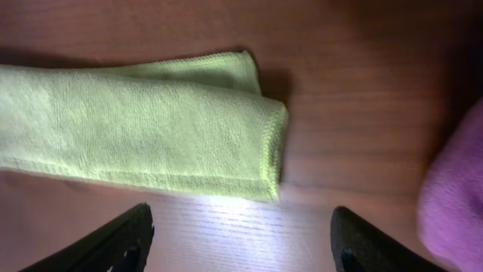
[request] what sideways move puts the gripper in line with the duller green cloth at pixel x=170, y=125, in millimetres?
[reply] 47 millimeters to the left
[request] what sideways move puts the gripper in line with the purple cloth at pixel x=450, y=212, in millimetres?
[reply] 100 millimeters to the right
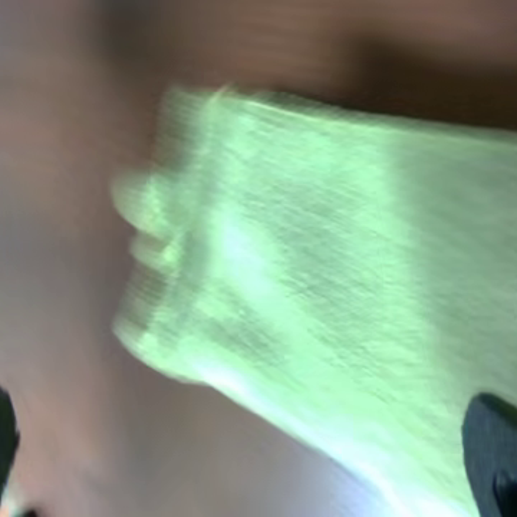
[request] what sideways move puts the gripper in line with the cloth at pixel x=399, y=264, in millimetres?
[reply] 55 millimeters to the right
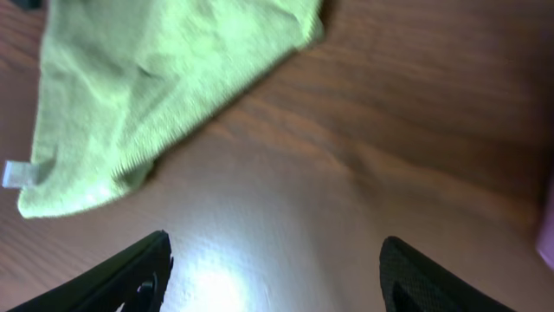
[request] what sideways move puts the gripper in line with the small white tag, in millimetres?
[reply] 244 millimeters to the left
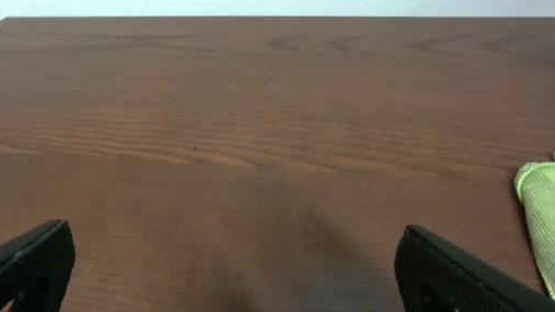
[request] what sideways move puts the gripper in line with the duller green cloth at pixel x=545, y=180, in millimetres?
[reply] 245 millimeters to the right
